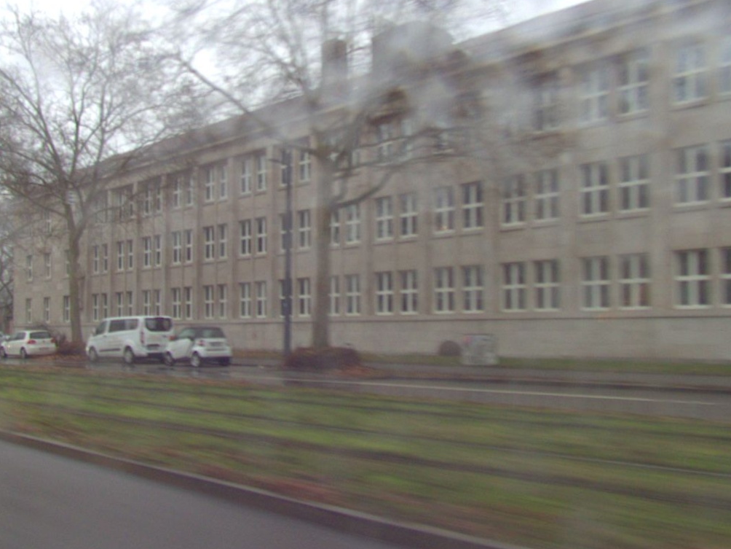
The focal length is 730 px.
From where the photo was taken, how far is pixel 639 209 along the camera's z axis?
92.5 feet

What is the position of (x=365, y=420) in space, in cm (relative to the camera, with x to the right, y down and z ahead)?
(-2, 196, 1004)

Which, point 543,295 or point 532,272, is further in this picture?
point 532,272

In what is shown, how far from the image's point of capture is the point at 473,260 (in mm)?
32087

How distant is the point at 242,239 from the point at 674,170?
22.9 meters

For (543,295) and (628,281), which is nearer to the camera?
(628,281)

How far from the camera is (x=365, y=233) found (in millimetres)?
35413

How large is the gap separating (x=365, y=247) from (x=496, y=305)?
7.31m

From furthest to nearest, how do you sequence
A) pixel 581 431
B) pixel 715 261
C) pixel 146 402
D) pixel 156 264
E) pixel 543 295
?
pixel 156 264 > pixel 543 295 > pixel 715 261 > pixel 146 402 > pixel 581 431

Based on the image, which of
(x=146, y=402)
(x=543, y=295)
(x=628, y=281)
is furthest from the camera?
(x=543, y=295)

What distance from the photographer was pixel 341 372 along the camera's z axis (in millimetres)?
23133

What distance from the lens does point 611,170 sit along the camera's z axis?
28.6 m

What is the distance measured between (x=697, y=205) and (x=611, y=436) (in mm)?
20073

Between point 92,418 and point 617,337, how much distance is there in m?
22.2

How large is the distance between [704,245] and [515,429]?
19.8 meters

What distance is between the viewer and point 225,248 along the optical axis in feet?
140

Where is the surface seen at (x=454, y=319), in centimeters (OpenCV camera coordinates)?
(371, 189, 3197)

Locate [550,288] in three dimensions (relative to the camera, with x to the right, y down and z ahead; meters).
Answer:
(7.18, 0.56, 30.04)

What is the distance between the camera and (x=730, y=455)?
25.6ft

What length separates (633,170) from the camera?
3150 cm

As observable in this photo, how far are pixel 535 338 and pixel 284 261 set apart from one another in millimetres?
14940

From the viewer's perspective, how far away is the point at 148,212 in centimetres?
3988

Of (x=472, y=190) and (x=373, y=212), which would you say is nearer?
(x=472, y=190)
